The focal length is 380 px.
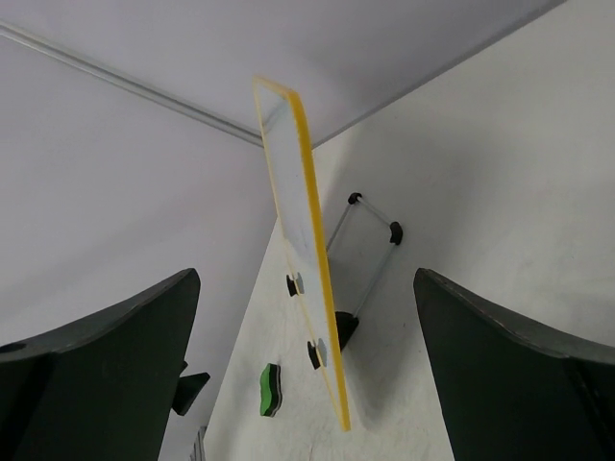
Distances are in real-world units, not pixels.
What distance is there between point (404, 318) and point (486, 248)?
0.10 m

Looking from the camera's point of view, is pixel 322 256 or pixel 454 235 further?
pixel 454 235

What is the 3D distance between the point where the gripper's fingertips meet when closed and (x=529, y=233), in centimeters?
17.8

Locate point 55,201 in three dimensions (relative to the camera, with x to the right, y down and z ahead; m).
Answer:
(-0.544, -0.074, 0.797)

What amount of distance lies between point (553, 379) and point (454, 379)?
5.0 cm

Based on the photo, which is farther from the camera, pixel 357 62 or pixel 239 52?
pixel 239 52

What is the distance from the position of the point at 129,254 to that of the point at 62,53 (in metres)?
0.44

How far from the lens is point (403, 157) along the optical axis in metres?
0.44

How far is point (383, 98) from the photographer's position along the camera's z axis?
57.4 centimetres

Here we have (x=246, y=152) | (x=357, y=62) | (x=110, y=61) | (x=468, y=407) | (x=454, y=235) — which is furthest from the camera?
(x=246, y=152)

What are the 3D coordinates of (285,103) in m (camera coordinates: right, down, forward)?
(-0.013, -0.078, 0.221)

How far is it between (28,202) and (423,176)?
81.1 cm

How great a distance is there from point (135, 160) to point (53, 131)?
0.17 meters

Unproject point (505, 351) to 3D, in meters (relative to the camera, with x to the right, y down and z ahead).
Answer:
(0.044, 0.026, 0.083)

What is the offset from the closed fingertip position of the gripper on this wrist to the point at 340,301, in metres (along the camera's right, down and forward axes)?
(0.041, 0.063, 0.311)

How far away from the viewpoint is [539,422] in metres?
0.07

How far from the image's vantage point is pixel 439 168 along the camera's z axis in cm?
36.2

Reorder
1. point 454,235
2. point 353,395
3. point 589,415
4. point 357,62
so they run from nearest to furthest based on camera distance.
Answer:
point 589,415, point 454,235, point 353,395, point 357,62

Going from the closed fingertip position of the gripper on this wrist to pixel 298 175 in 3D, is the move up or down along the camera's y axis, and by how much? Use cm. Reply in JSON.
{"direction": "up", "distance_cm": 5.6}

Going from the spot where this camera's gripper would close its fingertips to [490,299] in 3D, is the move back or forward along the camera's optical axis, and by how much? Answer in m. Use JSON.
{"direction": "forward", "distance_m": 0.108}

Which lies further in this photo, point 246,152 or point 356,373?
point 246,152

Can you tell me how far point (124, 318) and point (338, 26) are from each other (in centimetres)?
45.5

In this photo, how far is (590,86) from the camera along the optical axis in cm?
24.0

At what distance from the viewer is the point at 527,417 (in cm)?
7.4

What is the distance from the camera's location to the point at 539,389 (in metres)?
0.07

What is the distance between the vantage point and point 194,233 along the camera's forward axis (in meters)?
0.90

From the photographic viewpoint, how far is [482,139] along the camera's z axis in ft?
1.05
